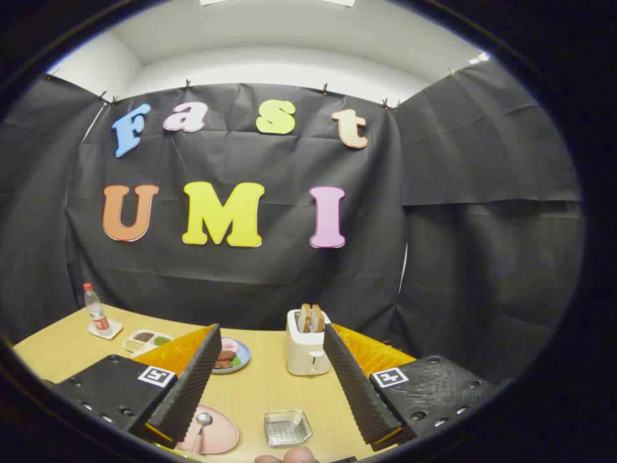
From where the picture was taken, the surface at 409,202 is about 93 cm away.
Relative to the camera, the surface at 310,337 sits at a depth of 44 cm.
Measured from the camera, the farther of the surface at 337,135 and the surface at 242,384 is the surface at 337,135.
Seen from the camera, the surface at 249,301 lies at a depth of 81 cm.
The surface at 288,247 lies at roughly 88 cm from the camera.
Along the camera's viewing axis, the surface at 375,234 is 94 cm out.
